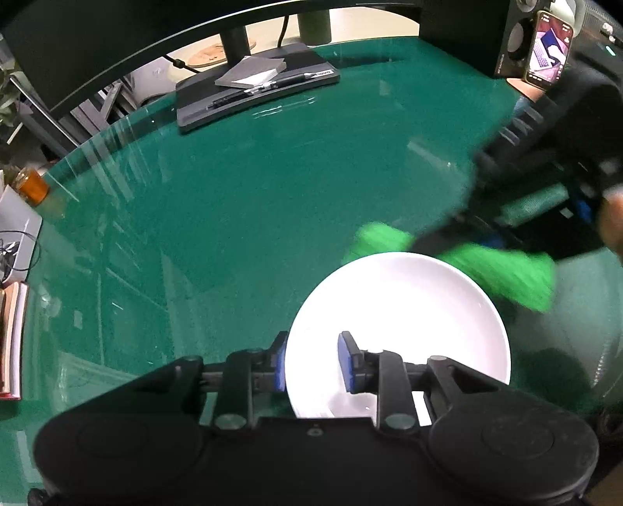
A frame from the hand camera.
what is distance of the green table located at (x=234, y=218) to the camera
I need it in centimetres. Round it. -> ~22 cm.
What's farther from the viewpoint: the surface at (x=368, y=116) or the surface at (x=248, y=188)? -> The surface at (x=368, y=116).
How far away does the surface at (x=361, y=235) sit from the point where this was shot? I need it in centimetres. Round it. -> ~20 cm.
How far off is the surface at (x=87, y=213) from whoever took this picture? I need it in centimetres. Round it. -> ~25 cm.
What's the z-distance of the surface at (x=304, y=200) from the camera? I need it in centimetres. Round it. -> ~22 cm.
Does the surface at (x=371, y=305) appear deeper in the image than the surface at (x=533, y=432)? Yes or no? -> Yes.
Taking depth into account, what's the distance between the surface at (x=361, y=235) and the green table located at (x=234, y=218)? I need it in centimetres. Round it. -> ~10 cm.
